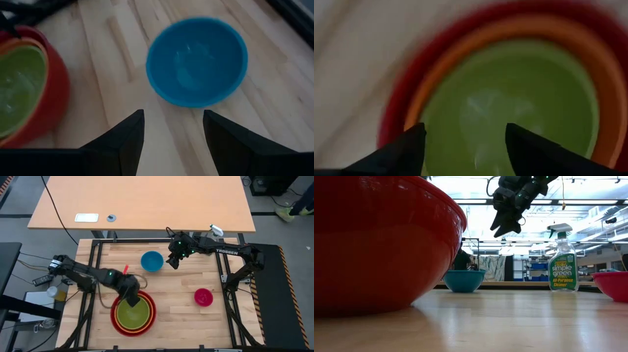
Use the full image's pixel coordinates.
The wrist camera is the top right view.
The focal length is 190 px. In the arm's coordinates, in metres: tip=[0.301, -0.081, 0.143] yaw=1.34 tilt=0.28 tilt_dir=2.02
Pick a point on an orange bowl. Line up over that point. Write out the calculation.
Orange bowl: pixel (608, 93)
Spot straight below the gripper: (436, 96)
Error right in the image ≈ 0.164 m
Error up in the image ≈ 0.011 m
Image right, in the arm's axes = (cos(yaw), sin(yaw)) = (cos(1.34), sin(1.34)) = (0.229, 0.973)
Image up, in the arm's axes = (-sin(yaw), cos(yaw)) = (-0.973, 0.229)
Move = error right × image right + error up × image up = 0.164 × (0.229, 0.973) + 0.011 × (-0.973, 0.229) = (0.027, 0.162) m
Target = tip + move = (0.301, -0.081) + (0.027, 0.162) = (0.328, 0.081) m
Distance to move = √(0.027² + 0.162²) = 0.164 m
Lined up before moving (within 0.02 m)? 0.164 ≥ 0.02, so no
